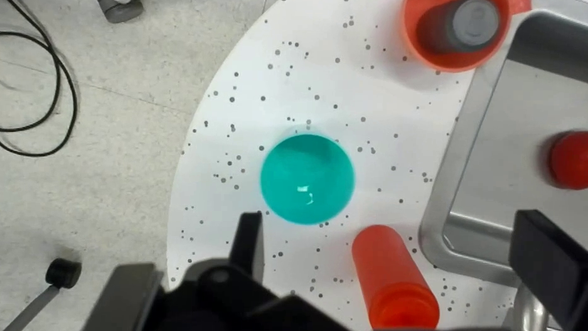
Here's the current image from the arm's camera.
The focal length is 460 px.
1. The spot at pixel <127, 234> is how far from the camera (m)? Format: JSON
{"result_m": 0.920}
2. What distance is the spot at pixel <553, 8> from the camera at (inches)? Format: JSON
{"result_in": 10.6}
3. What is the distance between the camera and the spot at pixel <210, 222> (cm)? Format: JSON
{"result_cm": 31.3}
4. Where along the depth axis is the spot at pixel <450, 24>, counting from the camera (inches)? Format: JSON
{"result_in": 8.8}
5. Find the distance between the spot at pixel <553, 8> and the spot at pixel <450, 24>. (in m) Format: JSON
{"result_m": 0.095}
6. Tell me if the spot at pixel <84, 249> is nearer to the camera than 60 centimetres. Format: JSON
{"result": false}
